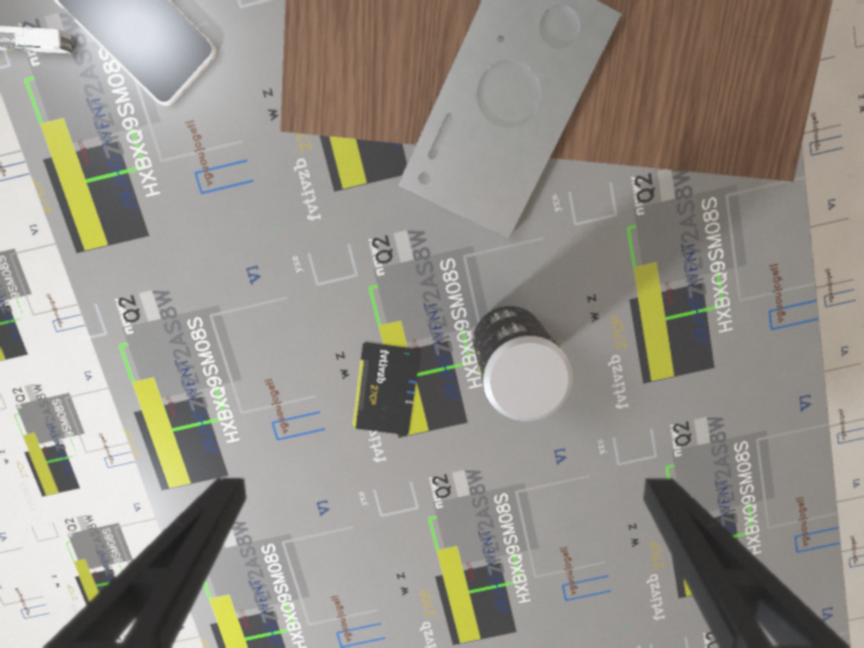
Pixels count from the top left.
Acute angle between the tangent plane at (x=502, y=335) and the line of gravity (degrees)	0
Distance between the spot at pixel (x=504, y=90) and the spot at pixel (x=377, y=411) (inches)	12
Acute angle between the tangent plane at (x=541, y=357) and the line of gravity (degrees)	90
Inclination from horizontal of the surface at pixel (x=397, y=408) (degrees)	0
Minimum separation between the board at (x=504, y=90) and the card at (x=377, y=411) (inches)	5
